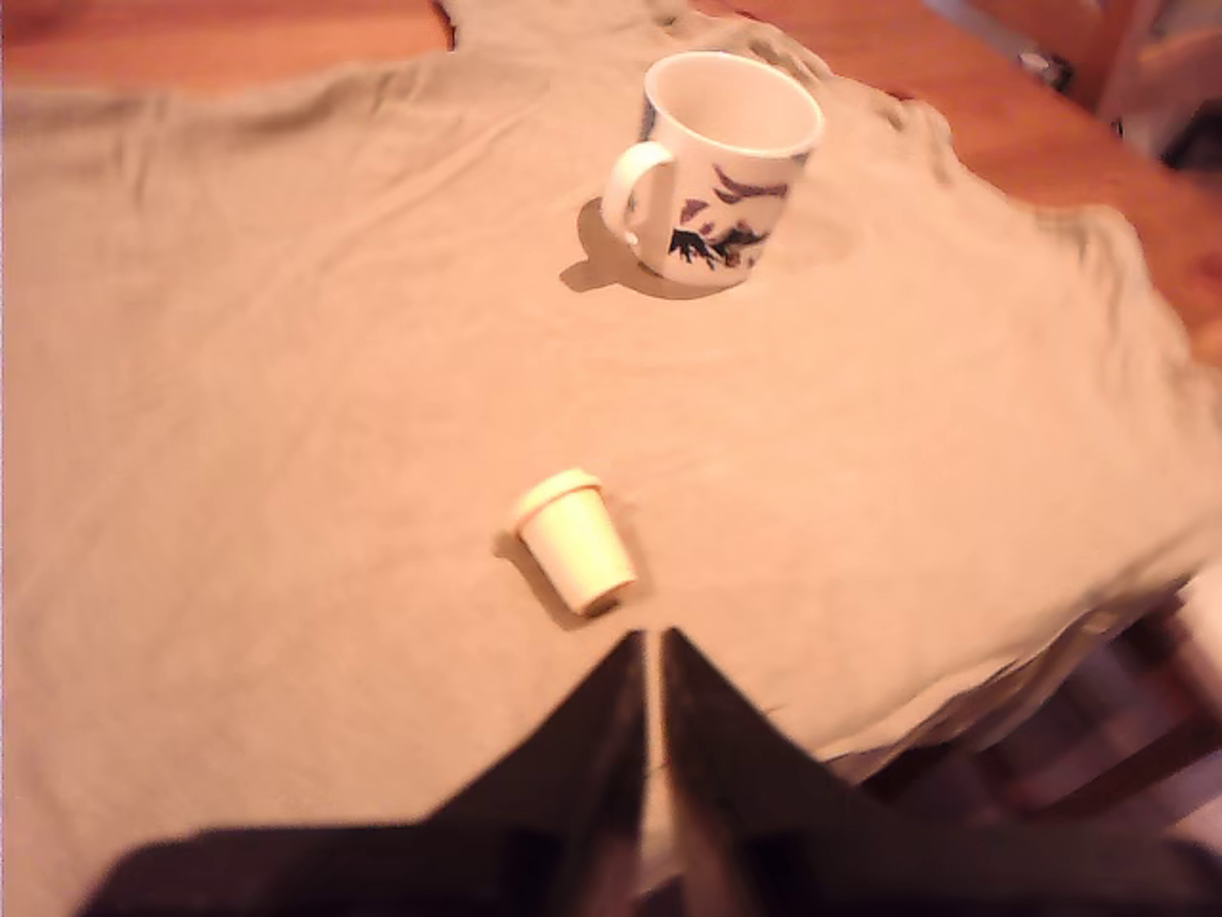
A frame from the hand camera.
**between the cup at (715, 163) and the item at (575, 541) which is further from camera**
cup

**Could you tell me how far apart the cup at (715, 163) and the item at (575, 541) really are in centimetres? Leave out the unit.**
18.4

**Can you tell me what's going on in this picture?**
A dark two-fingered gripper points toward a small pale yellow cup-shaped object lying on a beige cloth, with a white patterned mug farther back on the same cloth.

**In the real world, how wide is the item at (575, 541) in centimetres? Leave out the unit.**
3.0

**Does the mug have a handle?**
Yes, it does.

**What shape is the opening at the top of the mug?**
Round.

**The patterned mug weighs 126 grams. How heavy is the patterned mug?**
126 grams.

